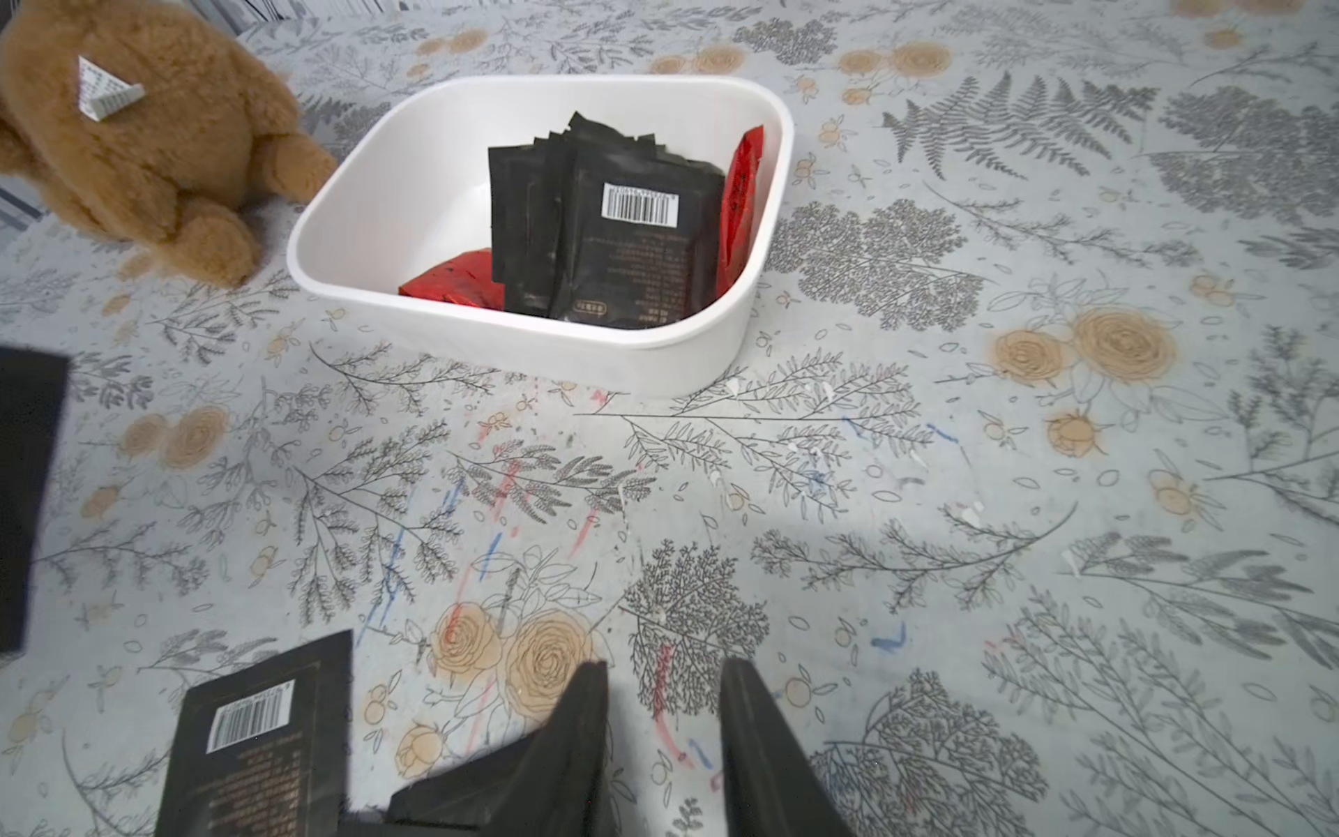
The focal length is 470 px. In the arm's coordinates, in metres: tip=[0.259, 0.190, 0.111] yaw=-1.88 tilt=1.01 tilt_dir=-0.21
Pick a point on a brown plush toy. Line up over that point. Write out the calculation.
Brown plush toy: pixel (146, 176)
Where the gripper would land: (708, 703)
Error right in the picture ≈ -0.323 m
Error up in the picture ≈ 0.257 m
Picture right, in the arm's axes = (cos(yaw), sin(yaw)) = (cos(-1.88), sin(-1.88)) = (-0.304, -0.953)
Picture up, in the arm's axes = (-sin(yaw), cos(yaw)) = (0.953, -0.304)
Move = error right × picture right + error up × picture up = -0.323 × (-0.304, -0.953) + 0.257 × (0.953, -0.304) = (0.343, 0.230) m
New position = tip + move = (0.259, 0.190) + (0.343, 0.230) = (0.602, 0.420) m
Distance to move = √(0.343² + 0.230²) = 0.413 m
Lined up already (within 0.02 m)? 0.413 ≥ 0.02, so no
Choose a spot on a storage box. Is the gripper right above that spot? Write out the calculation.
Storage box: pixel (397, 213)
Where the gripper would land: (708, 703)
Error right in the picture ≈ -0.179 m
Error up in the picture ≈ 0.246 m
Picture right, in the arm's axes = (cos(yaw), sin(yaw)) = (cos(-1.88), sin(-1.88)) = (-0.304, -0.953)
Picture up, in the arm's axes = (-sin(yaw), cos(yaw)) = (0.953, -0.304)
Move = error right × picture right + error up × picture up = -0.179 × (-0.304, -0.953) + 0.246 × (0.953, -0.304) = (0.289, 0.096) m
New position = tip + move = (0.259, 0.190) + (0.289, 0.096) = (0.548, 0.286) m
Distance to move = √(0.289² + 0.096²) = 0.305 m
Lined up (within 0.02 m)? 0.305 ≥ 0.02, so no
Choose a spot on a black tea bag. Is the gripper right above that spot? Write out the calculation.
Black tea bag: pixel (258, 759)
Where the gripper would land: (708, 703)
Error right in the picture ≈ -0.186 m
Error up in the picture ≈ -0.019 m
Picture right, in the arm's axes = (cos(yaw), sin(yaw)) = (cos(-1.88), sin(-1.88)) = (-0.304, -0.953)
Picture up, in the arm's axes = (-sin(yaw), cos(yaw)) = (0.953, -0.304)
Move = error right × picture right + error up × picture up = -0.186 × (-0.304, -0.953) + (-0.019) × (0.953, -0.304) = (0.038, 0.183) m
New position = tip + move = (0.259, 0.190) + (0.038, 0.183) = (0.297, 0.373) m
Distance to move = √(0.038² + 0.183²) = 0.187 m
Lined up (within 0.02 m)? 0.187 ≥ 0.02, so no
